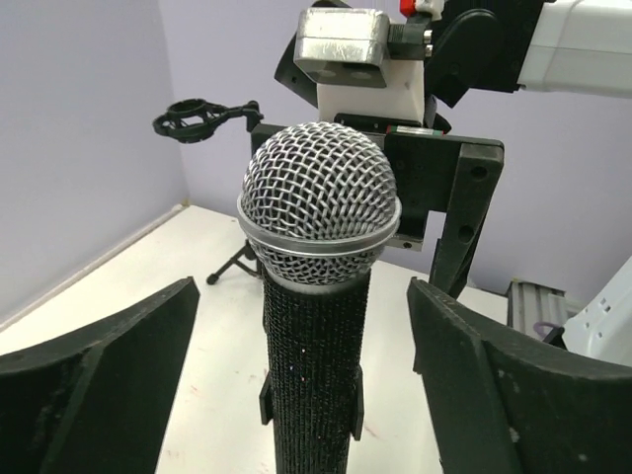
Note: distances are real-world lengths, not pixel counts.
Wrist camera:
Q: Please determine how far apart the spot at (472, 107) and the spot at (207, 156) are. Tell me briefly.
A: ~550 mm
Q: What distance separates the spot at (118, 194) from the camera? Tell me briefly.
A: Roughly 743 mm.
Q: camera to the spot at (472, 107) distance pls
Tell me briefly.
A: About 606 mm from the camera.
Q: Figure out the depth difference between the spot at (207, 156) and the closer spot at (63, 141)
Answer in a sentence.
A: The spot at (207, 156) is 244 mm farther back.
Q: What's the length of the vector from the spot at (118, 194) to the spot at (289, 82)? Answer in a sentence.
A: It's about 595 mm.
